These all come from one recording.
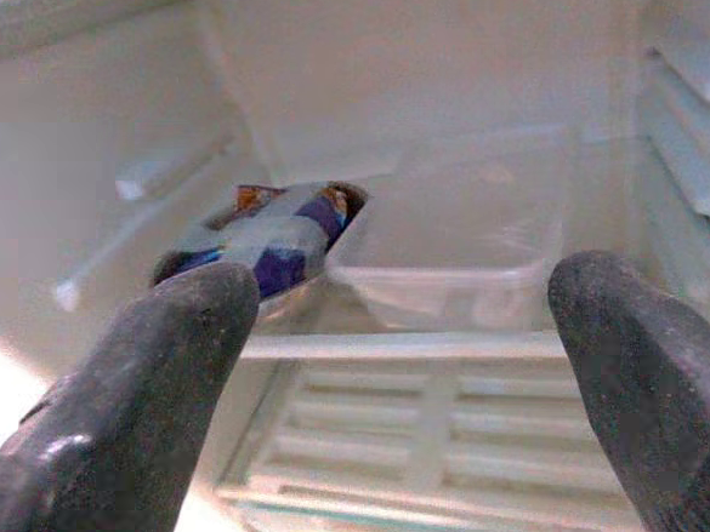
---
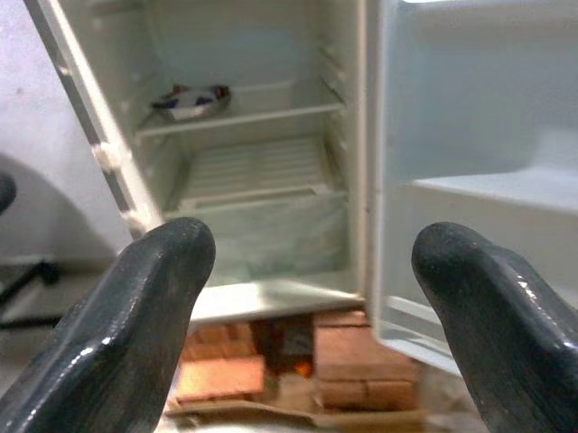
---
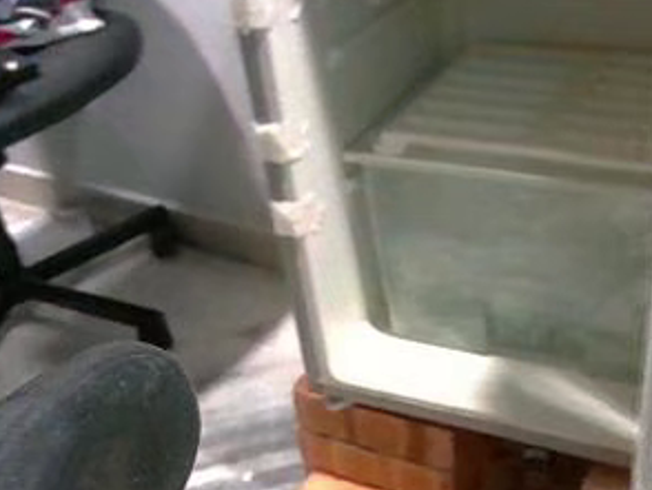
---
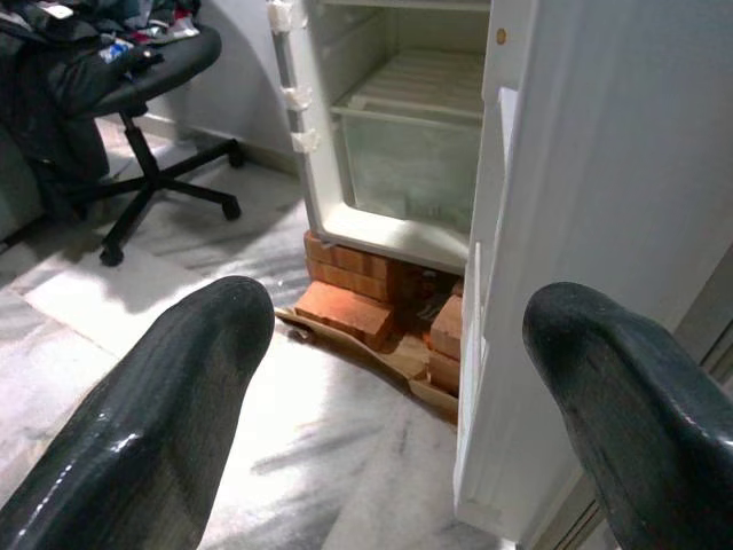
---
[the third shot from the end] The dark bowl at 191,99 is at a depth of 66.5 cm.
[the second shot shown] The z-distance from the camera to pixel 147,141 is 69.0 cm.
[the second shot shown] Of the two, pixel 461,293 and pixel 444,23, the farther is pixel 444,23.
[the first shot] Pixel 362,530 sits 36.3 cm from the camera.
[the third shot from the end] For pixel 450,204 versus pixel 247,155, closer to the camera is pixel 450,204.
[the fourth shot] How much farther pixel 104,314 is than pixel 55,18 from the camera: 20.3 cm.
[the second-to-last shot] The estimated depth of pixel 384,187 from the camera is 88.6 cm.
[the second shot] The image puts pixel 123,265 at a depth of 7.0 cm.
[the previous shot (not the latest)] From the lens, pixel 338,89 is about 86.9 cm away.
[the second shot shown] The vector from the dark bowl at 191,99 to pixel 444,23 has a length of 45.2 cm.
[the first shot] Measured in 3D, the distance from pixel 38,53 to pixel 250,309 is 29.5 cm.
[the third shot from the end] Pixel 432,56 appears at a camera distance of 38.2 cm.
